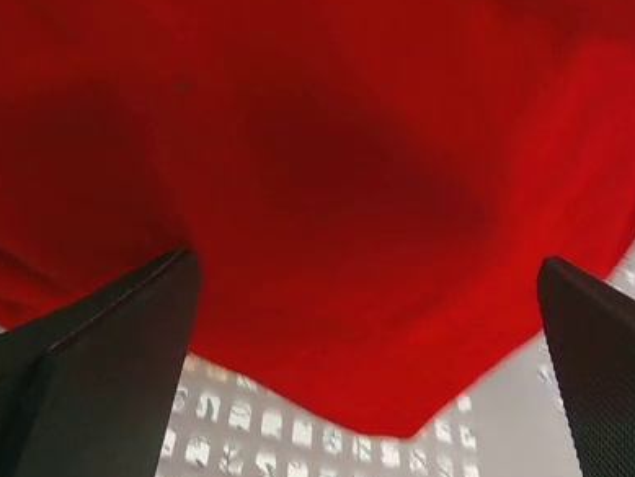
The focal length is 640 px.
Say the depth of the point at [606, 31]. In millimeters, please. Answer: The distance between the lens and the point at [606, 31] is 149 mm.
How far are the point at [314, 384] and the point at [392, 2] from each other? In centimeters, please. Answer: The straight-line distance between the point at [314, 384] and the point at [392, 2] is 11.1 cm.
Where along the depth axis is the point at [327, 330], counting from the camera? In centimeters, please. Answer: The distance between the lens and the point at [327, 330] is 17.5 cm.
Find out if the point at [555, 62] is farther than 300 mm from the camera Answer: no
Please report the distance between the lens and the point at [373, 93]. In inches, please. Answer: The range from the camera to the point at [373, 93] is 5.6 in.
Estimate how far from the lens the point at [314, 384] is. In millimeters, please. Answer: From where the picture was taken, the point at [314, 384] is about 192 mm away.
